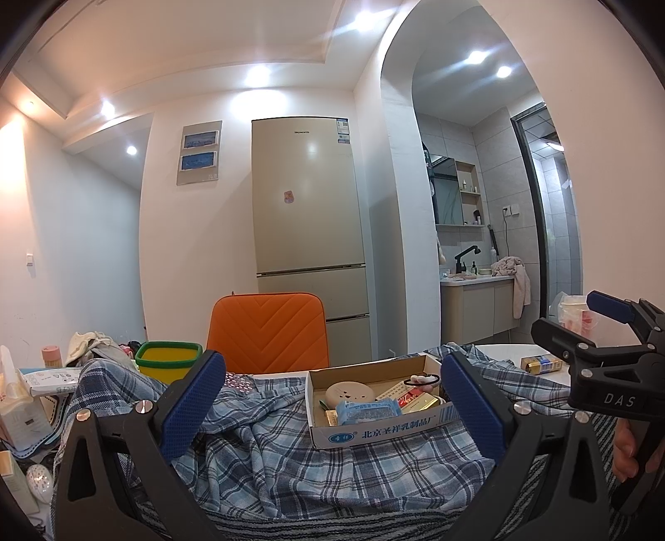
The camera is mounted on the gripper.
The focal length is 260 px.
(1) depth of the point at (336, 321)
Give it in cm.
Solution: 121.4 cm.
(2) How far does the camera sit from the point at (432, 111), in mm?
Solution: 1848 mm.
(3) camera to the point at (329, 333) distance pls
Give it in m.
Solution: 1.205 m.
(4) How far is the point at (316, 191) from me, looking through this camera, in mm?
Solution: 1187 mm.
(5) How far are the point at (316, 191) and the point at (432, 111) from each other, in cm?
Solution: 163.1 cm.
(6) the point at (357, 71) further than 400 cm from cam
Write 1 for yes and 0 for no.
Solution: 0
